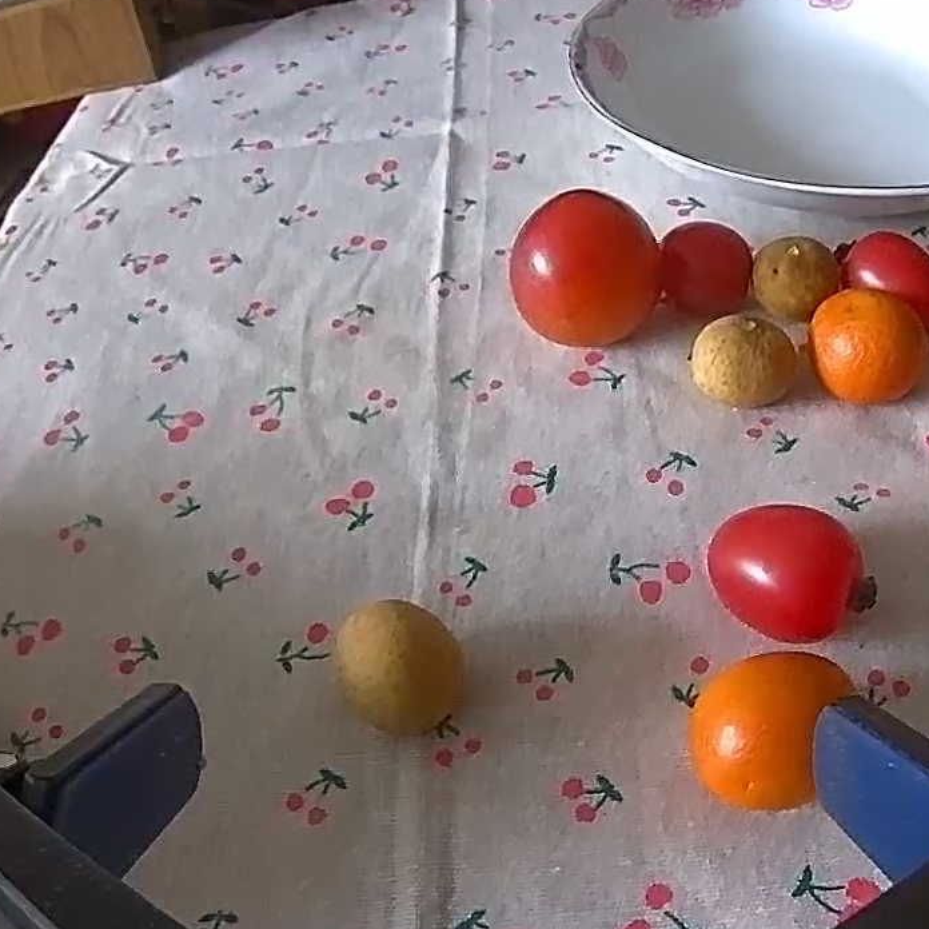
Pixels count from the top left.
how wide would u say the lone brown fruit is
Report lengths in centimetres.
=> I'd put it at 2.7 cm.
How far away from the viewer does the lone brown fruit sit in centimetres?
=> Maybe 20.2 cm.
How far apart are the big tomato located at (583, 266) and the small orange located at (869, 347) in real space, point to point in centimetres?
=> Around 7.9 cm.
